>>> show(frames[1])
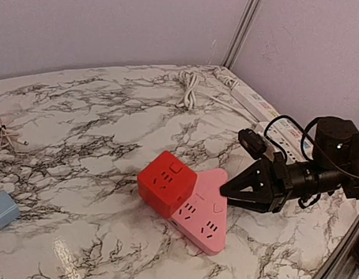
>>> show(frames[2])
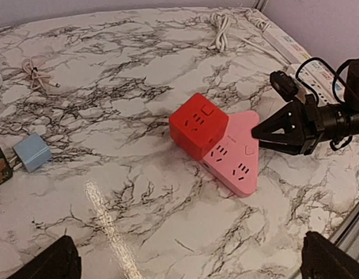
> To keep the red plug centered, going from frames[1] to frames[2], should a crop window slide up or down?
up
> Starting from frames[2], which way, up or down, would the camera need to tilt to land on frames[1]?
up
